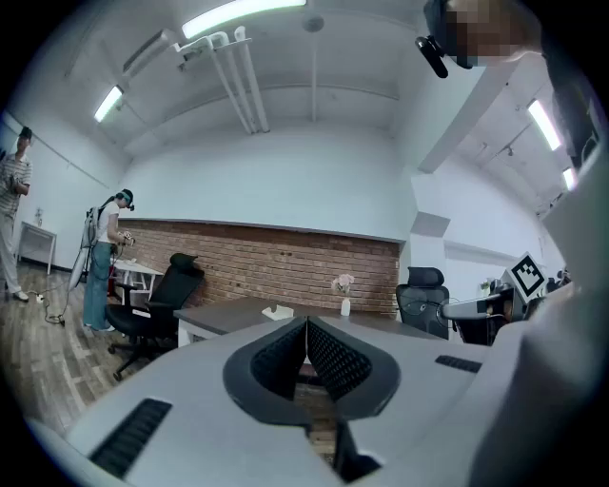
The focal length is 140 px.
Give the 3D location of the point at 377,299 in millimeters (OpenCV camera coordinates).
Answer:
(678, 518, 1206)

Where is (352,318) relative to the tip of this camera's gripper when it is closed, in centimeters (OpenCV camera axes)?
(32.4, 46.2, 79.0)

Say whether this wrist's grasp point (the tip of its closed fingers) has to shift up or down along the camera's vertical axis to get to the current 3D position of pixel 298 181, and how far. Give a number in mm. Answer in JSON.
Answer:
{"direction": "up", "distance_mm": 698}

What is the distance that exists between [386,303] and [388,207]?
93.4 centimetres

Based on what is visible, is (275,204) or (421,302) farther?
(275,204)

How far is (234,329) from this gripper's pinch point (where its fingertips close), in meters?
0.570

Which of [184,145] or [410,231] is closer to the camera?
[410,231]

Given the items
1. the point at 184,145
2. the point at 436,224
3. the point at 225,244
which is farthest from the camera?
the point at 184,145

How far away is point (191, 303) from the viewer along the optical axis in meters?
1.253

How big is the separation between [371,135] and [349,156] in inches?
24.49

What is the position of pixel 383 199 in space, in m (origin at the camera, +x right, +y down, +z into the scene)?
(0.804, -0.451, 1.311)

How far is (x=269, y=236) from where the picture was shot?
55.59 inches

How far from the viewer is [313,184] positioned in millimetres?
1384

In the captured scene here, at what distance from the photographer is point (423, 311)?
2.666 ft

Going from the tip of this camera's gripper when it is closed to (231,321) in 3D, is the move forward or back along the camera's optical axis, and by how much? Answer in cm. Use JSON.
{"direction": "forward", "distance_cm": 45.8}

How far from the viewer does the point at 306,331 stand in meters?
0.100

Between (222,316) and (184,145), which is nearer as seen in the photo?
(222,316)

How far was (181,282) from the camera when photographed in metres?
1.135

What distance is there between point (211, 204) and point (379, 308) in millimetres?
2031

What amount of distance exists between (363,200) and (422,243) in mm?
710

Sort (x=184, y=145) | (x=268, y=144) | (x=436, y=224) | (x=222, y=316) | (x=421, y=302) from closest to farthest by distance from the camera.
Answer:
(x=222, y=316) → (x=421, y=302) → (x=436, y=224) → (x=268, y=144) → (x=184, y=145)

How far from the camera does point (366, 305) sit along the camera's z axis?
119.5 centimetres

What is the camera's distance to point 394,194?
1.324m

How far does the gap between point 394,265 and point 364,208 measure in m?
0.636

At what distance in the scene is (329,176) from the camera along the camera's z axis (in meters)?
1.399

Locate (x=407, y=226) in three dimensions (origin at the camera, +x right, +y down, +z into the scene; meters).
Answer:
(0.981, -0.161, 1.189)

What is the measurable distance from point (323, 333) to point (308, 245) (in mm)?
1283
